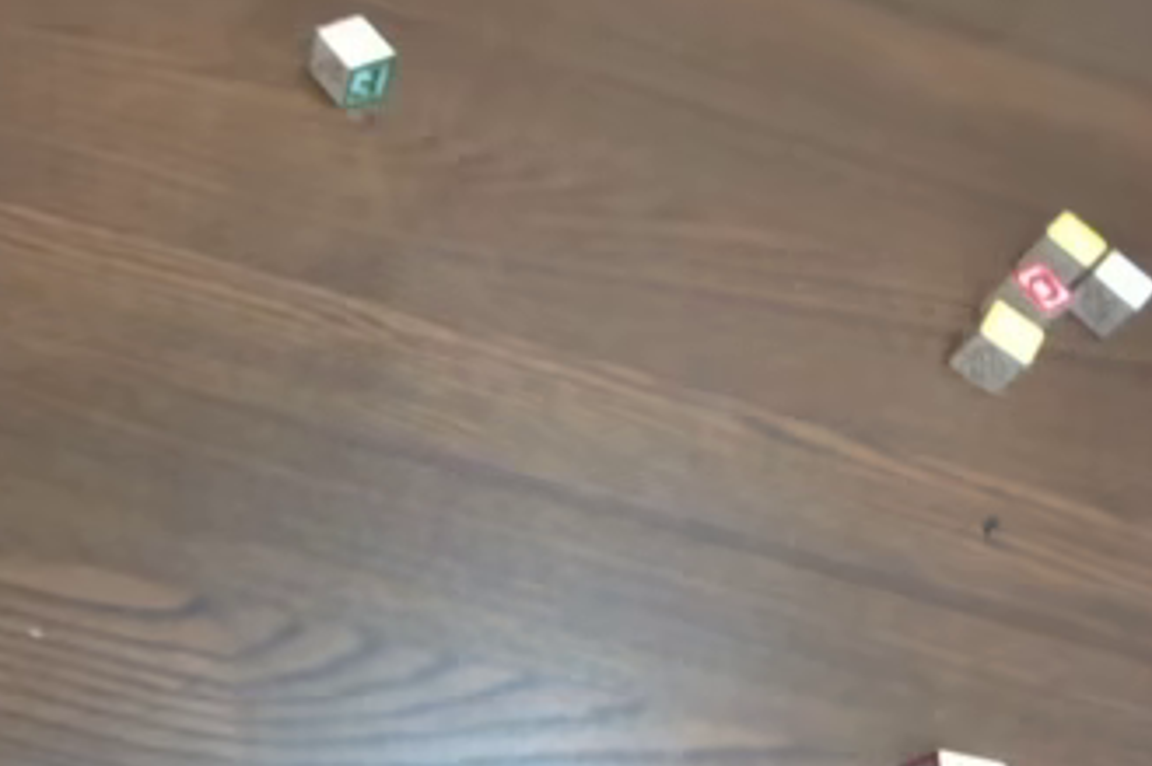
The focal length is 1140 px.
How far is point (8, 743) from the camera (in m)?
0.40
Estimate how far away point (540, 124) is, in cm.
62.2
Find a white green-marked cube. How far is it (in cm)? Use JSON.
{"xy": [355, 57], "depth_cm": 56.9}
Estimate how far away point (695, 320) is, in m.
0.58
